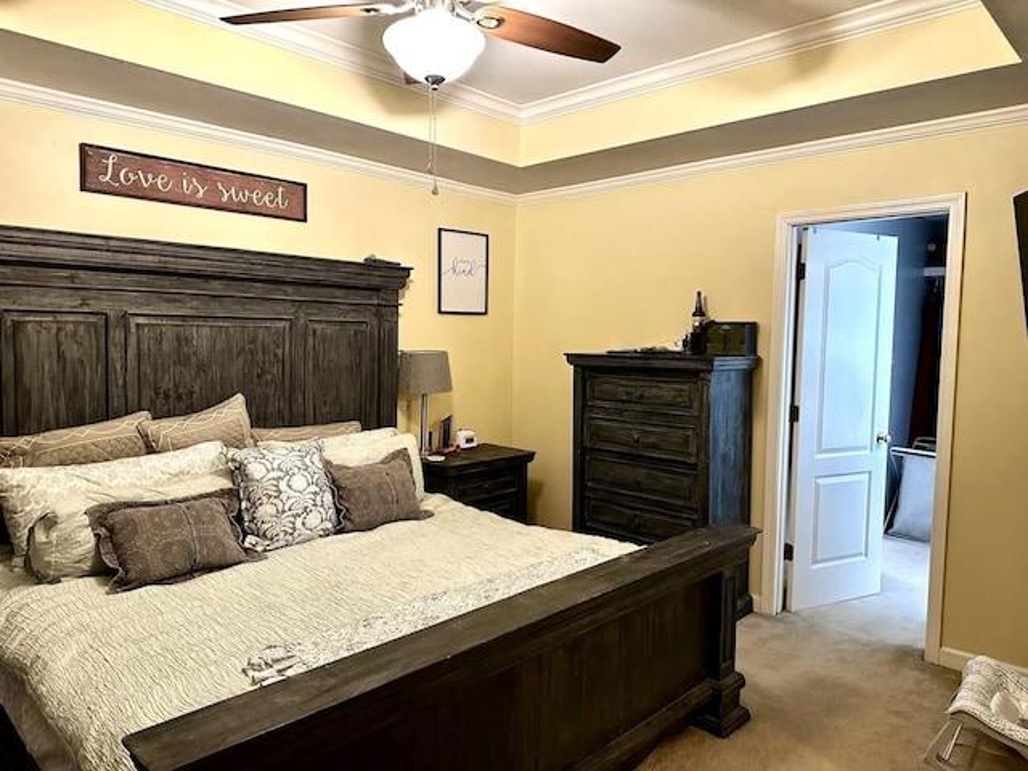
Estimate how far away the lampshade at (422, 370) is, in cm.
398.6
